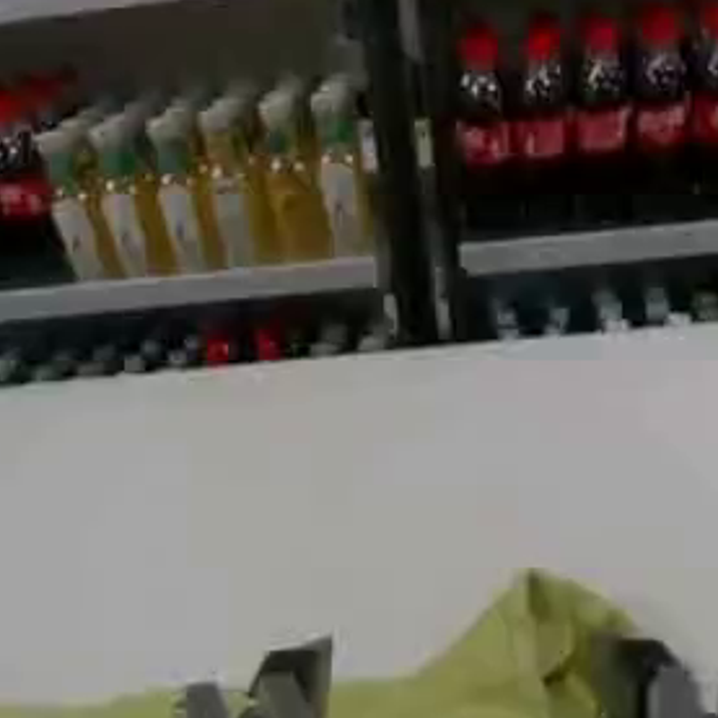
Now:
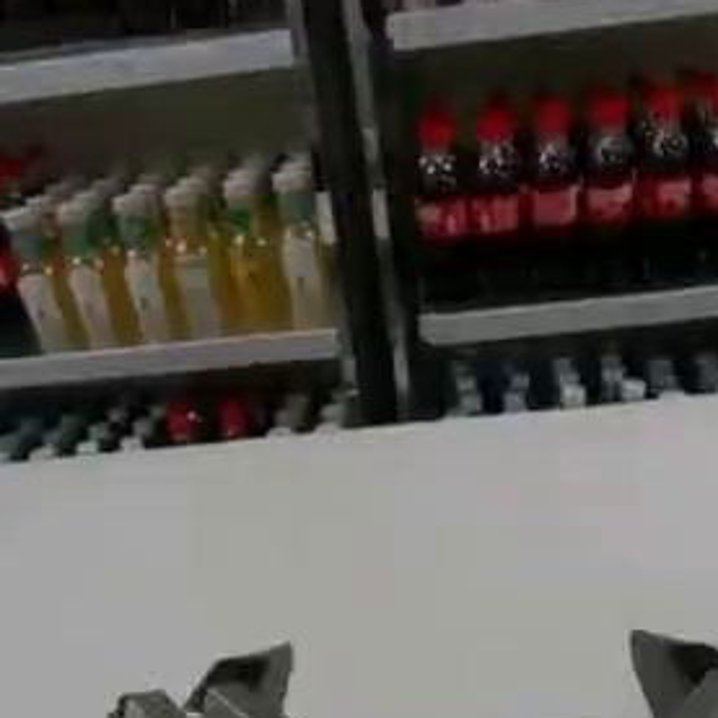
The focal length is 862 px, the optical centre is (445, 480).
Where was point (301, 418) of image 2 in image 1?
[337, 349]
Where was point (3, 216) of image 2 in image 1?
[36, 139]
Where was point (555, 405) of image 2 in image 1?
[597, 335]
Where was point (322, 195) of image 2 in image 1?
[364, 121]
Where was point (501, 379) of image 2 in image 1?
[541, 312]
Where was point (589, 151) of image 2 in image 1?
[640, 71]
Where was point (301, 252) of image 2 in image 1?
[340, 178]
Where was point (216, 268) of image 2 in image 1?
[252, 194]
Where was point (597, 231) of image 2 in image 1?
[646, 157]
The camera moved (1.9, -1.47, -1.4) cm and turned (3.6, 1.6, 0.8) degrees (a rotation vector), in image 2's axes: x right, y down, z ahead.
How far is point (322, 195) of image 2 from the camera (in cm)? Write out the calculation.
In image 1: (364, 121)
Lens distortion: small
Without the rotation = (364, 121) rotated by (-3.6, -1.6, -0.8) degrees = (337, 183)
Disparity in x = 337 − 322 = 15 px
Pixels from centre = 337 − 445 = -108 px
Depth = (focal length × move right − pixels from centre × move ahead) / disparity = (862 × 1.9 − (-108) × (-1.4)) / 15 = (1637.8 − 151.2) / 15 = 1486.6 / 15 = 99.1 cm
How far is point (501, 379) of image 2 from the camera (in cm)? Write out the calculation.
In image 1: (541, 312)
Lens distortion: small
Without the rotation = (541, 312) rotated by (-3.6, -1.6, -0.8) degrees = (514, 367)
Disparity in x = 514 − 501 = 13 px
Pixels from centre = 514 − 445 = 69 px
Depth = (focal length × move right − pixels from centre × move ahead) / disparity = (862 × 1.9 − 69 × (-1.4)) / 13 = (1637.8 − (-96.6)) / 13 = 1734.4 / 13 = 133.4 cm
